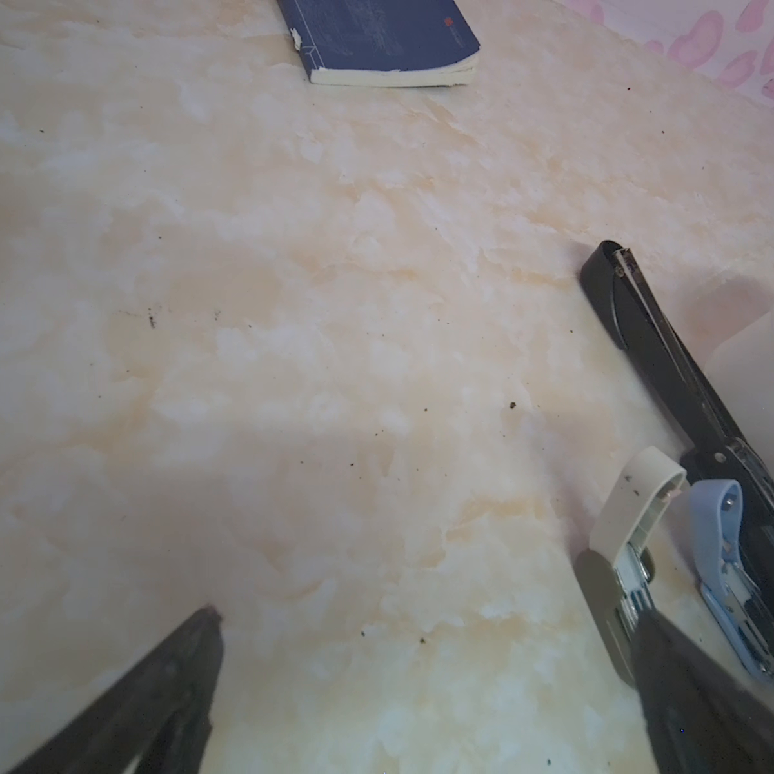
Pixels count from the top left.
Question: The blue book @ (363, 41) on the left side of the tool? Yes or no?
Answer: Yes.

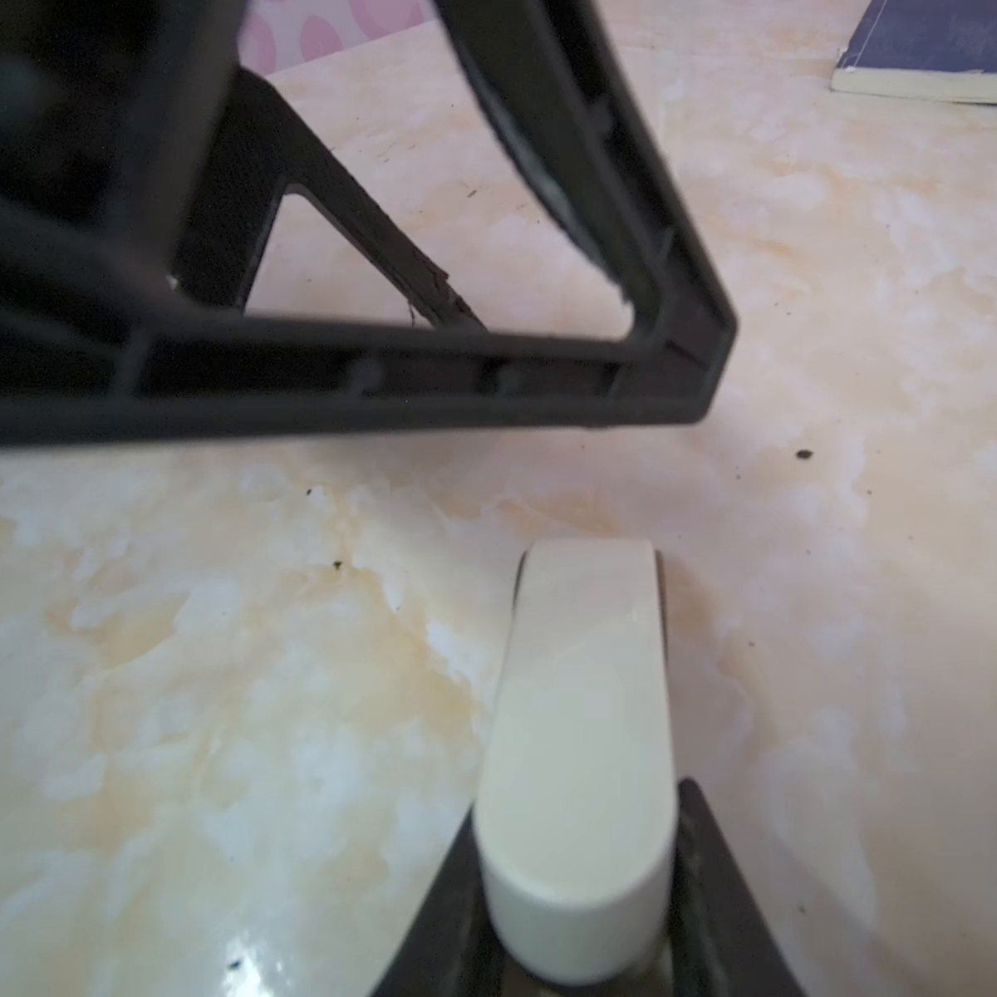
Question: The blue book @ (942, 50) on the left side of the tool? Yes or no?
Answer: No.

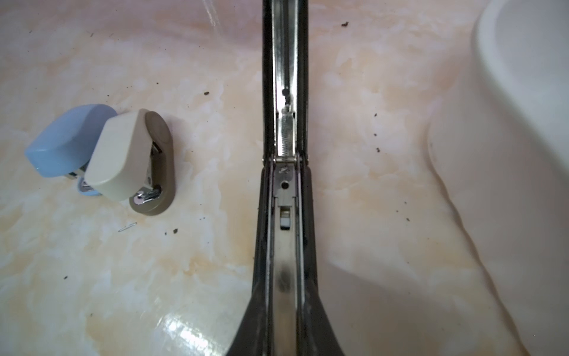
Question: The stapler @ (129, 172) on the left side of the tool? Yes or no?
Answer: Yes.

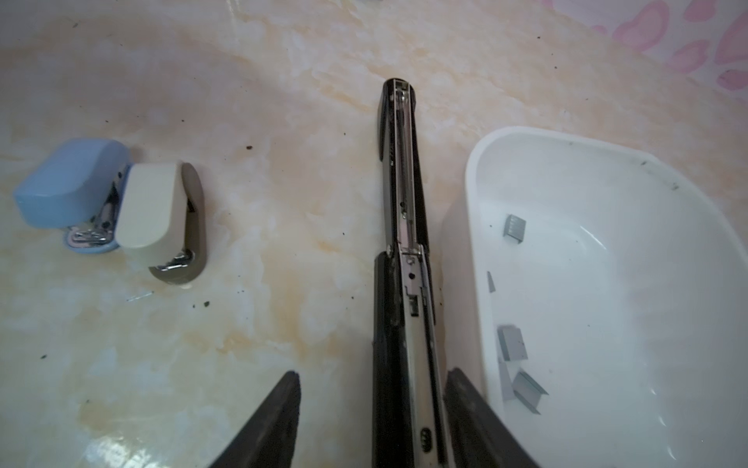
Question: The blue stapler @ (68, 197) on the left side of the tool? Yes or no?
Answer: Yes.

